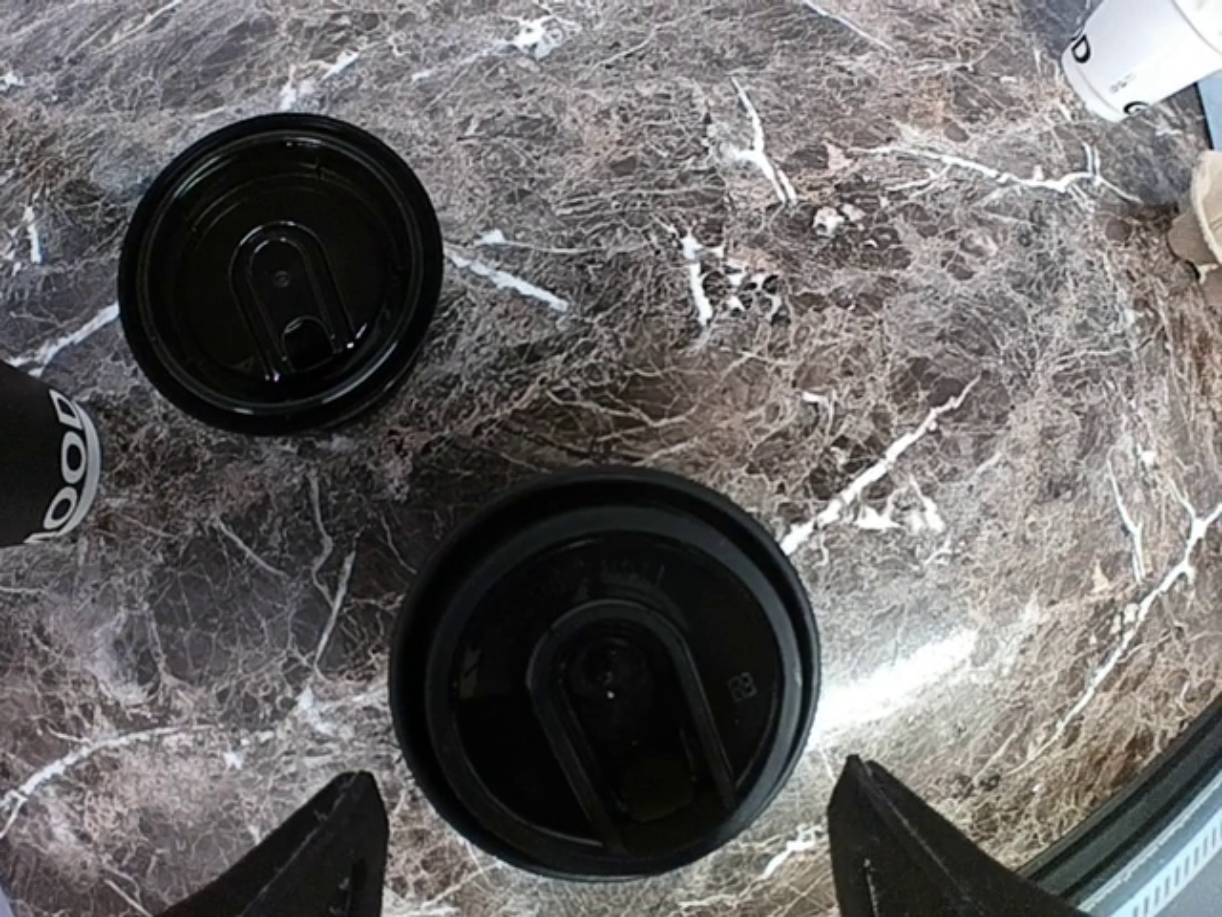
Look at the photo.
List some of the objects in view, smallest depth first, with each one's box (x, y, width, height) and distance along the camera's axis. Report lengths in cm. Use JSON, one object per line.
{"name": "black plastic lid", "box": [390, 470, 429, 409], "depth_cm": 11.5}
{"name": "black plastic lid", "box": [118, 115, 325, 319], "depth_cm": 16.4}
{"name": "black cup", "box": [0, 361, 101, 185], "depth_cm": 18.2}

